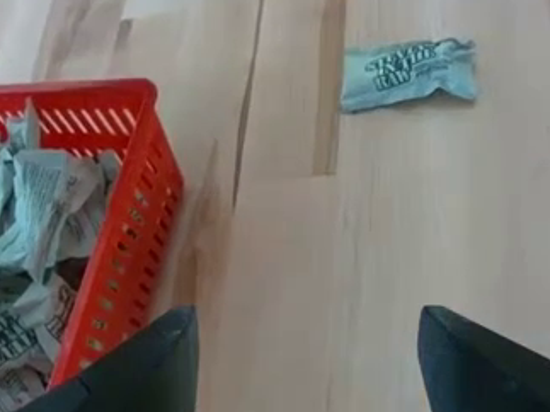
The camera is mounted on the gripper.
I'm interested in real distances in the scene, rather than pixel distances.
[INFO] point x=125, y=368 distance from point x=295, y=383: 132 millimeters
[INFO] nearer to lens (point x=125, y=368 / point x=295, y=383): point x=125, y=368
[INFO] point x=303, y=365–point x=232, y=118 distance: 121 millimeters
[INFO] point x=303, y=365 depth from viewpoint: 200 millimeters
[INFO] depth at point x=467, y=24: 244 millimeters
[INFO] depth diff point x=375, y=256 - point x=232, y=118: -51 millimeters
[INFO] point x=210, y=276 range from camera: 228 millimeters
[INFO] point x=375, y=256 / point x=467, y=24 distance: 113 millimeters
